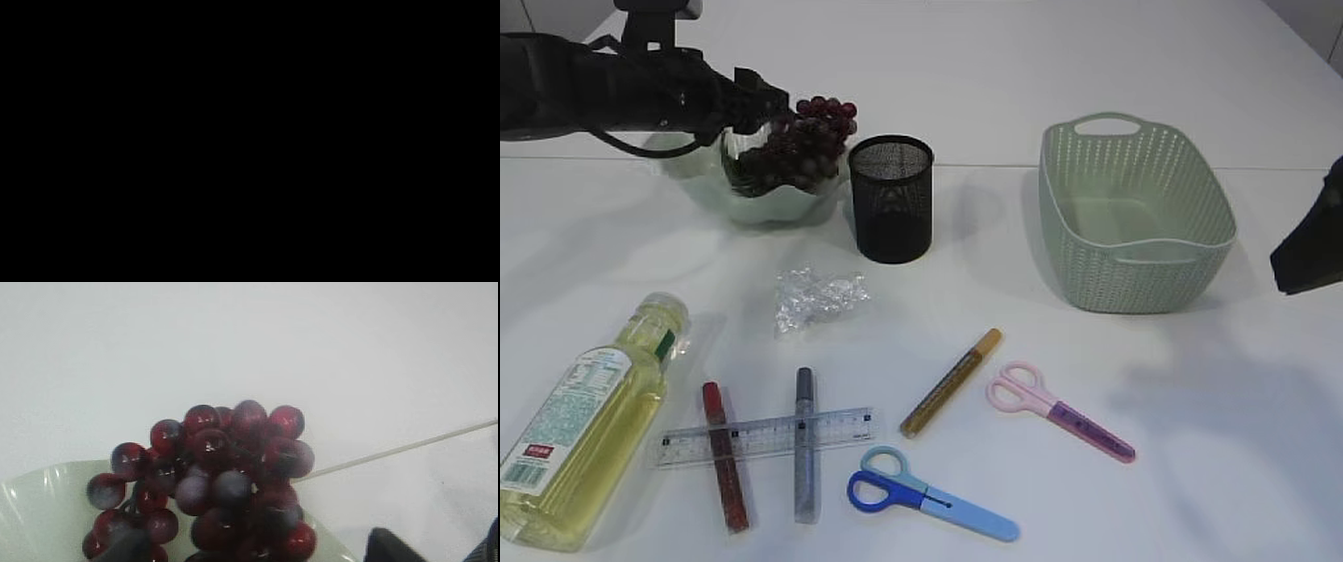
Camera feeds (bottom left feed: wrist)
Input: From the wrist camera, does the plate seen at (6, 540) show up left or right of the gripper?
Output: That's left.
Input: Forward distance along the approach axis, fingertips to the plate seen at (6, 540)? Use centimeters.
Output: About 8.3 centimeters along the axis.
